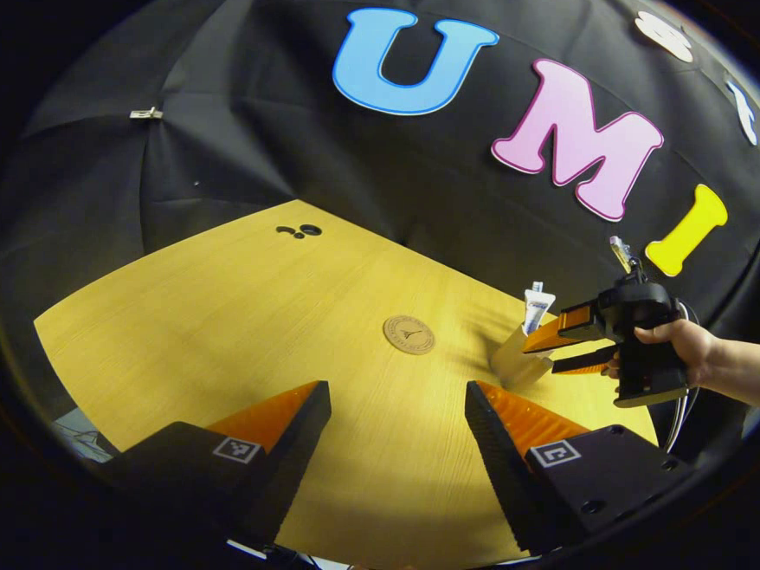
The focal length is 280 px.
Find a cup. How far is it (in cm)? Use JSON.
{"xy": [516, 366], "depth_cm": 39.4}
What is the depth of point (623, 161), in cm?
44.3
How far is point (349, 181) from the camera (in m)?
0.659
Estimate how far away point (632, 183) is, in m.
0.459
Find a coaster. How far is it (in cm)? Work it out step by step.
Location: (408, 333)
Edges: (383, 322), (433, 347)
Size in the image = √((433 − 383)² + (347 − 322)²) = 56 px
Real size ≈ 9.3 cm
Depth = focal length × real size ÷ size in the image = 280 × 9.3 ÷ 56 = 46.5 cm
